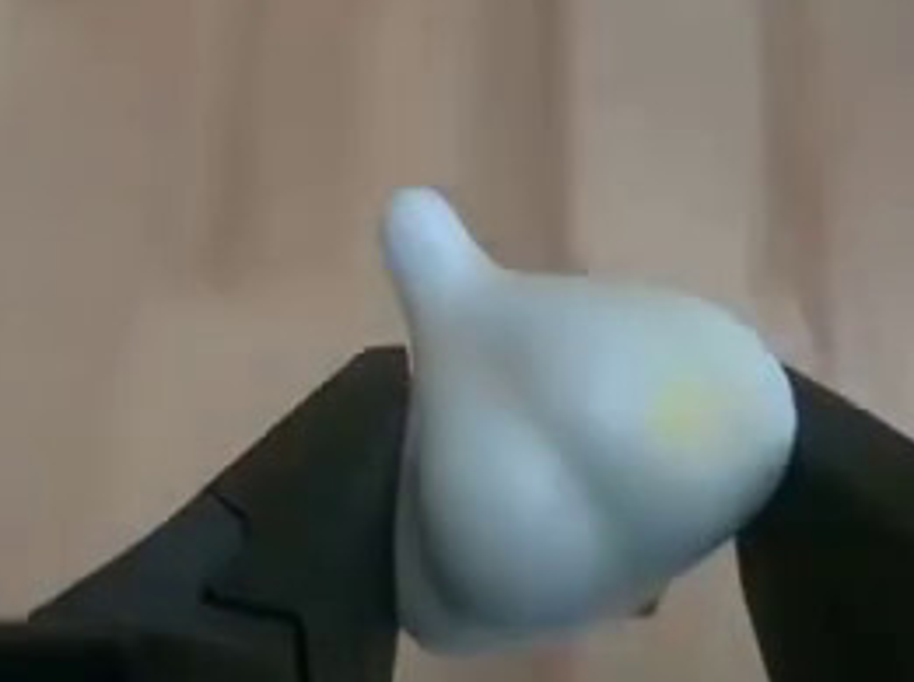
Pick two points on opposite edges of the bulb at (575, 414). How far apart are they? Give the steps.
Actual size: about 3.1 cm
Opposite edges: (406, 420), (791, 407)
Size in the image = sqrt((791 - 406)^2 + (420 - 407)^2) = 385 px
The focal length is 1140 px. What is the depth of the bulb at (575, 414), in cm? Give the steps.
Distance from the camera = focal length * actual size / size in the image = 1140 * 3.1 / 385 = 9.2 cm
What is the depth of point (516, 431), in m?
0.085
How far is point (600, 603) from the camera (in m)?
0.085
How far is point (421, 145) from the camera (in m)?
0.234
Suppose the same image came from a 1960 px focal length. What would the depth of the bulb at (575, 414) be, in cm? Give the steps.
Distance from the camera = focal length * actual size / size in the image = 1960 * 3.1 / 385 = 15.8 cm
